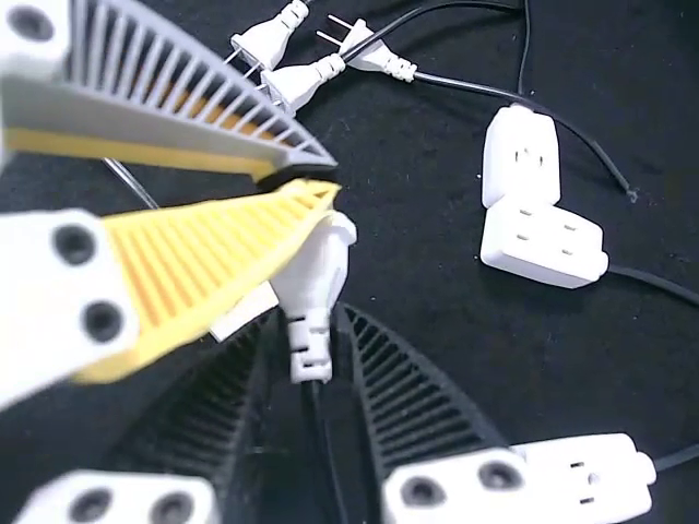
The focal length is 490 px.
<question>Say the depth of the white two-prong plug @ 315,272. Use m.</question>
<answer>0.127</answer>
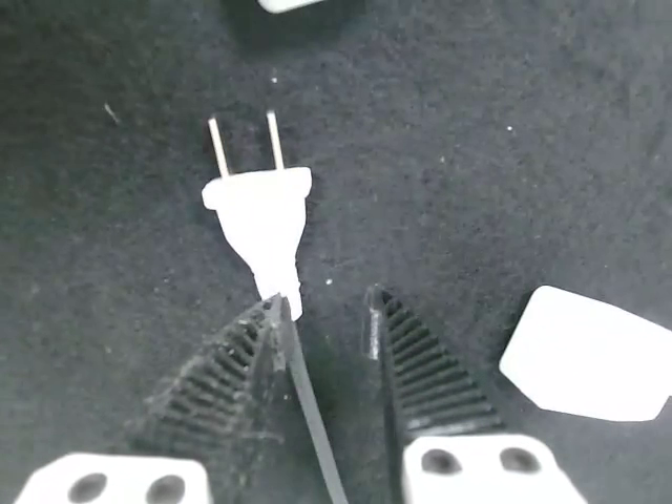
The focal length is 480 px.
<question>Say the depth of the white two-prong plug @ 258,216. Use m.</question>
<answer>0.114</answer>
